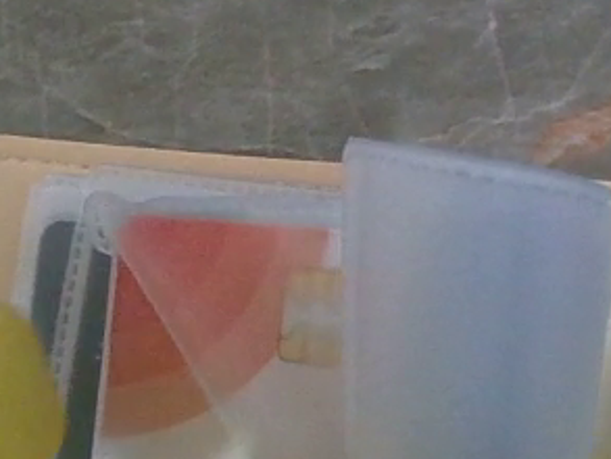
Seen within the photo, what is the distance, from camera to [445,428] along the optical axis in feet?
0.210

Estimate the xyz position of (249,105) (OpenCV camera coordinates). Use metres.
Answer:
(-0.008, -0.017, 0.117)

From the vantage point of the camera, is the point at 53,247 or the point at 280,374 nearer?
the point at 280,374

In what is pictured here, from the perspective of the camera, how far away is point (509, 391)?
62mm

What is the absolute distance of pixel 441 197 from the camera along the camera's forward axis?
64mm

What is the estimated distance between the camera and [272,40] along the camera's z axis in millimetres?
116

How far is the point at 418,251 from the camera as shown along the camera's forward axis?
65 millimetres

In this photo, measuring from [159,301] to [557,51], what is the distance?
0.059 meters

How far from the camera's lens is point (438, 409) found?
0.064 metres

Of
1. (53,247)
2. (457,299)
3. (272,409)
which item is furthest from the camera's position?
(53,247)

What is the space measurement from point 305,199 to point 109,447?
38mm

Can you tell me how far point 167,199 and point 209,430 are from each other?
31 millimetres

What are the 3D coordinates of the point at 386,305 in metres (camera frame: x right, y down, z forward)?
(0.007, 0.006, 0.067)

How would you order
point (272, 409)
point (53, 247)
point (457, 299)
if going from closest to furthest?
1. point (457, 299)
2. point (272, 409)
3. point (53, 247)

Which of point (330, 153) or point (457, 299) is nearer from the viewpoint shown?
point (457, 299)

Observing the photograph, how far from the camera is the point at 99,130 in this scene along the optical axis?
0.126 metres

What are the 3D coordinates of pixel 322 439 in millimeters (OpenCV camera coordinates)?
(2, 23, 93)

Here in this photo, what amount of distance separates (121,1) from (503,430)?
0.301ft

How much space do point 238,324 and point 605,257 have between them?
0.160 feet

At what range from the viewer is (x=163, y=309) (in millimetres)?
104

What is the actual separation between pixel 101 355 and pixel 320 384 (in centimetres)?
3.0

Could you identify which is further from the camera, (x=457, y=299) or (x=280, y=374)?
(x=280, y=374)

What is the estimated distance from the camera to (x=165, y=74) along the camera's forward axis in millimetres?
122
